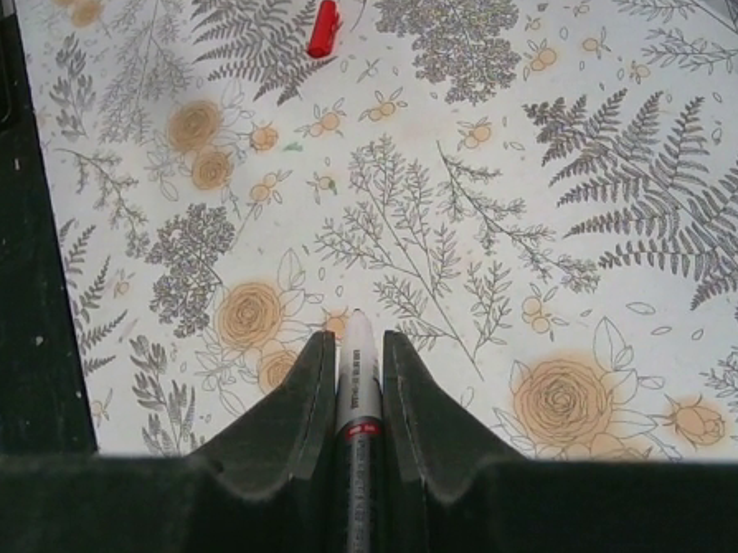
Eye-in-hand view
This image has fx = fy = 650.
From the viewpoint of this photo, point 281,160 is 39.6 centimetres away.
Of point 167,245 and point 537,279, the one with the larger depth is point 167,245.
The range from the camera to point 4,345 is 41.0 centimetres.
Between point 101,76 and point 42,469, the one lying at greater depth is point 101,76.
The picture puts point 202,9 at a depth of 47.0 centimetres.
